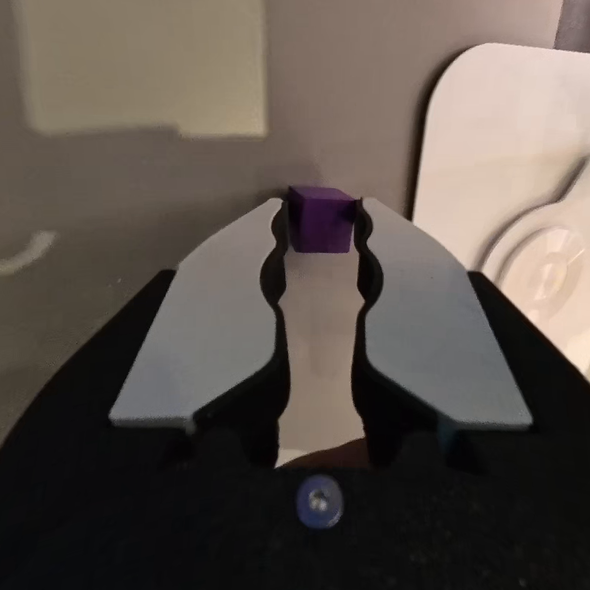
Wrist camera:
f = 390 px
Operator: For this image, determine the depth of the white flat base plate at (563,170). (Unit: m) Answer in JSON.
Robot: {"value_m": 0.182}
Operator: For this image, determine the depth of the point at (477,28). (Unit: m) Answer in JSON.
Robot: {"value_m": 0.137}
Operator: For this image, determine the depth of the small purple cube at (320,228). (Unit: m) Answer in JSON.
Robot: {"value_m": 0.133}
Operator: For this image, determine the depth of the point at (42,220). (Unit: m) Answer in JSON.
Robot: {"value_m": 0.128}
Operator: For this image, determine the depth of the point at (422,259). (Unit: m) Answer in JSON.
Robot: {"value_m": 0.095}
Operator: For this image, determine the depth of the point at (561,128). (Unit: m) Answer in JSON.
Robot: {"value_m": 0.169}
Operator: What is the depth separation between the point at (100,426) and the point at (514,45), the farther of the two (m)? Answer in JSON.
Robot: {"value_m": 0.077}
Operator: Give the 3D distance separating the small purple cube at (320,228) and the point at (477,28). (Unit: m) Answer in JSON.
Robot: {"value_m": 0.107}
